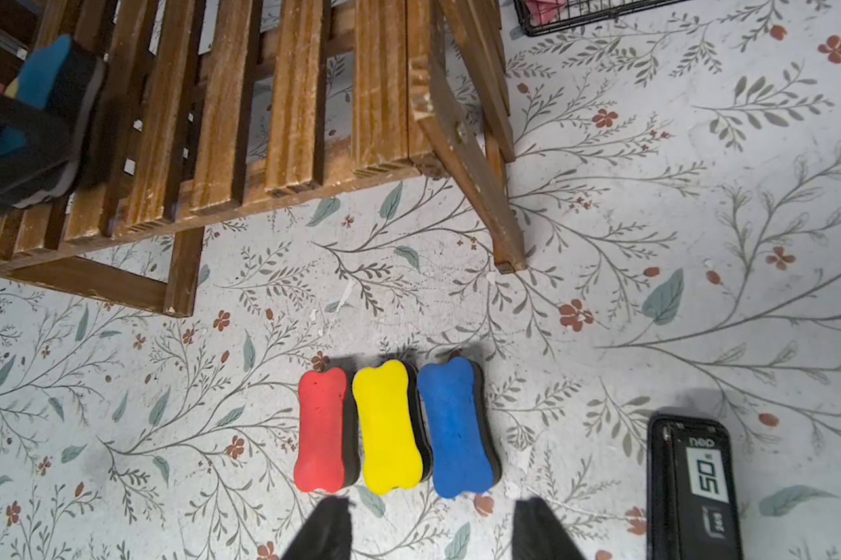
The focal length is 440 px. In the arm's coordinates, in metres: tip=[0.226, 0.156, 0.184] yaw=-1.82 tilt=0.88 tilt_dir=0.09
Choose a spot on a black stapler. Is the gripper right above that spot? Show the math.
Black stapler: at (698, 538)
Where the gripper would land: (552, 471)
Offset right in the picture ≈ 0.065 m
Offset up in the picture ≈ -0.020 m
Picture right, in the arm's axes = (cos(yaw), sin(yaw)) = (cos(-1.82), sin(-1.82)) = (-0.247, -0.969)
Picture up, in the arm's axes = (-sin(yaw), cos(yaw)) = (0.969, -0.247)
Move = offset right × picture right + offset up × picture up = 0.065 × (-0.247, -0.969) + (-0.020) × (0.969, -0.247) = (-0.035, -0.058) m
Goal = tip + move = (0.226, 0.156) + (-0.035, -0.058) = (0.191, 0.098) m
Distance to move = √((-0.035)² + (-0.058)²) = 0.068 m
Lined up (within 0.02 m)? 0.068 ≥ 0.02, so no
